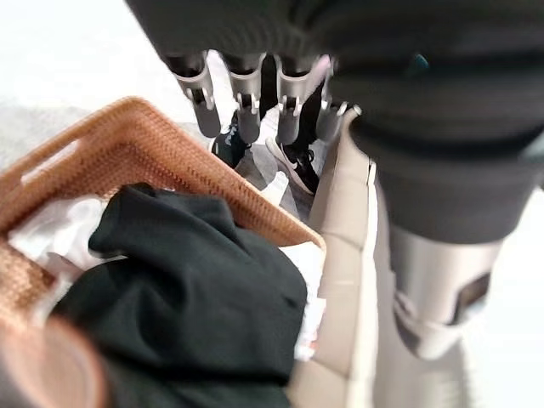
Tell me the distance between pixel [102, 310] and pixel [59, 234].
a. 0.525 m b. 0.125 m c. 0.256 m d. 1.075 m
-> b
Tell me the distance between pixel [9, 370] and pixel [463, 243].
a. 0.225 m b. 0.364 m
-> a
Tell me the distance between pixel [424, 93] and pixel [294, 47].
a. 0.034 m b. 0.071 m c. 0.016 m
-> a
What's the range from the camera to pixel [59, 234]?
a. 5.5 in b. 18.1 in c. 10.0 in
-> c
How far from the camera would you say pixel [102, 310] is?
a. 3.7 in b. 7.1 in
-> b
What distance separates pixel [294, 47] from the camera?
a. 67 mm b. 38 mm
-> a
